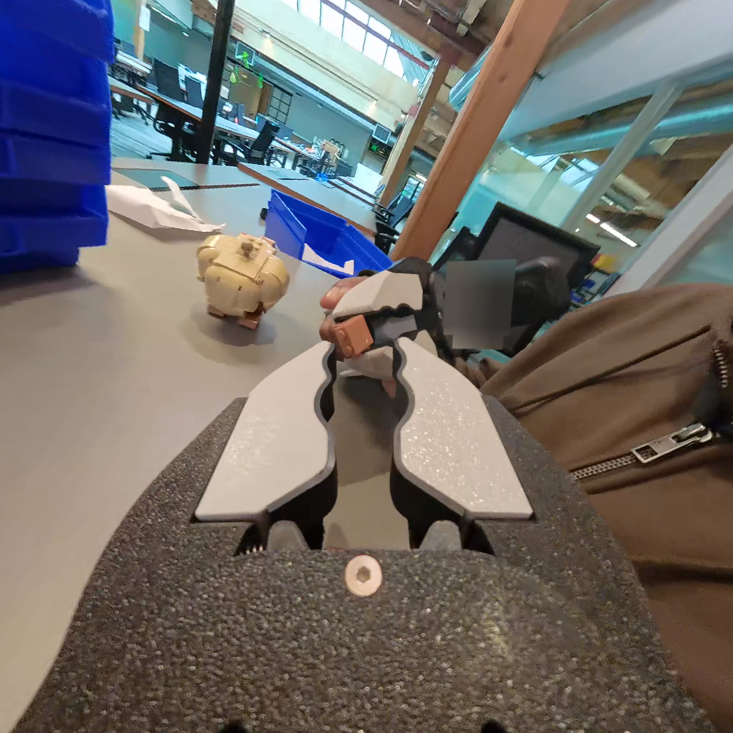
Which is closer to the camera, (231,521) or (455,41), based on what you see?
(231,521)

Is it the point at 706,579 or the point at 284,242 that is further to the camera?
the point at 284,242

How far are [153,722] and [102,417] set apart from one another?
0.189 m

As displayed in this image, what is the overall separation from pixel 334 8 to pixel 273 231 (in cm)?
650.8

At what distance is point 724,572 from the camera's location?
117 mm

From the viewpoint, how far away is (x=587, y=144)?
3411mm

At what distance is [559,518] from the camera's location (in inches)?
2.43

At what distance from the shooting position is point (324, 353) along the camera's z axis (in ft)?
0.377

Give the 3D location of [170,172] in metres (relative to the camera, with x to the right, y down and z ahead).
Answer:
(-0.596, -0.589, 0.934)

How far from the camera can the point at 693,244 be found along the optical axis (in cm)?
157.0

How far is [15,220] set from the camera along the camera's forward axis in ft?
0.661

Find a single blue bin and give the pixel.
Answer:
(317, 241)

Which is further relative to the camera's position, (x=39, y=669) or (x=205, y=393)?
(x=205, y=393)

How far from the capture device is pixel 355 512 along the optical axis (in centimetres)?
20.0

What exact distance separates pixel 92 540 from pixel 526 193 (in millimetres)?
4456

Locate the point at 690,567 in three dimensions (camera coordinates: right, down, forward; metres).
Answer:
(0.129, 0.080, 0.123)

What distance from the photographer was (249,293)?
0.869 feet

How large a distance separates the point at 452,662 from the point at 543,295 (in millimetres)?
226
